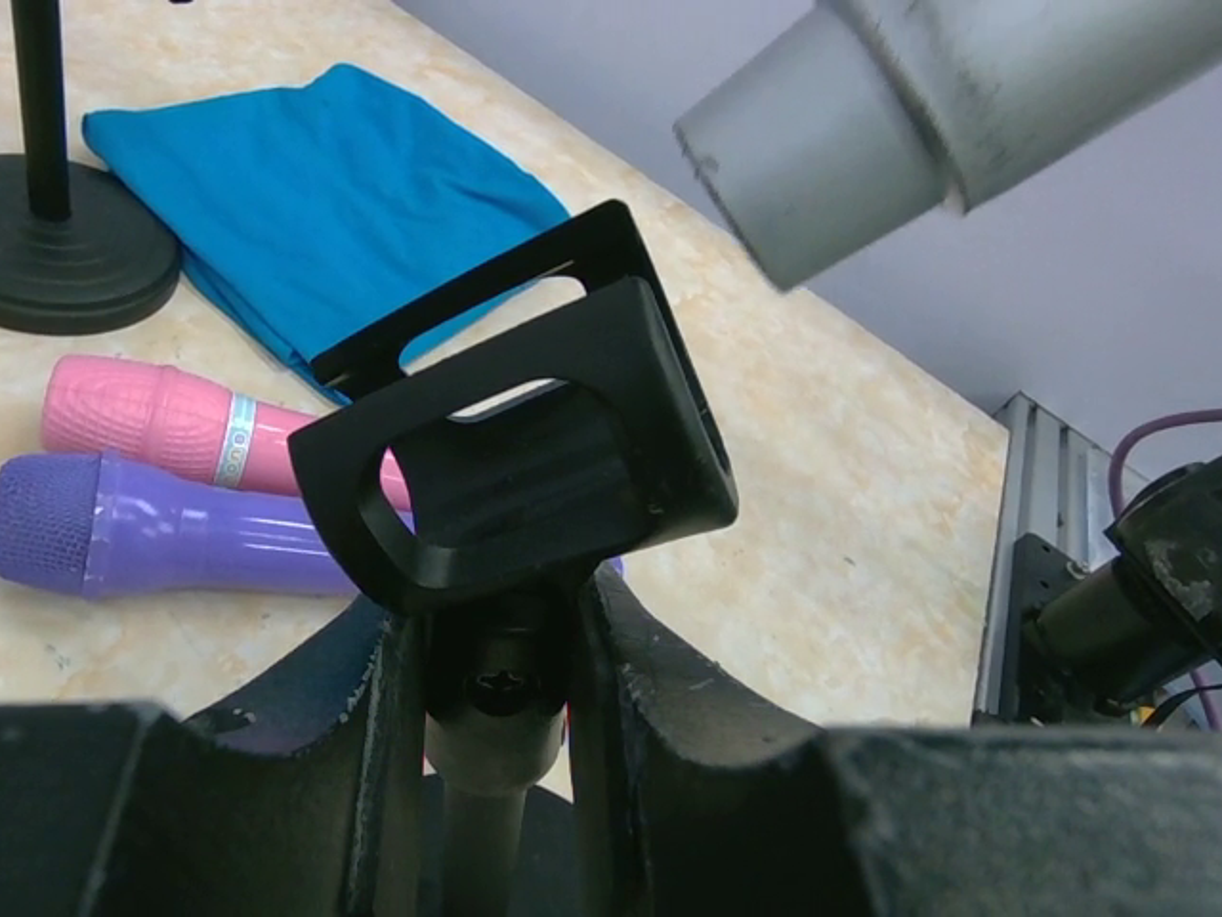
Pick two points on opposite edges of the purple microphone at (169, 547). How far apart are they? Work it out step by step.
True size: about 3.8 cm
Endpoints: (169, 474), (170, 588)
Size in pixels = sqrt((170 - 169)^2 + (588 - 474)^2) = 114 px
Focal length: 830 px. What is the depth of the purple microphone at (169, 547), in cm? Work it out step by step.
Distance from the camera = focal length * true size / size in pixels = 830 * 3.8 / 114 = 27.7 cm
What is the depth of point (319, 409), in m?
0.38
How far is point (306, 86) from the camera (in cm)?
53.2
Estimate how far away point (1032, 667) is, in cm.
44.0
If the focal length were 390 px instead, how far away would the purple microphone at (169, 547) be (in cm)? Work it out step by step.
Distance from the camera = focal length * true size / size in pixels = 390 * 3.8 / 114 = 13.0 cm
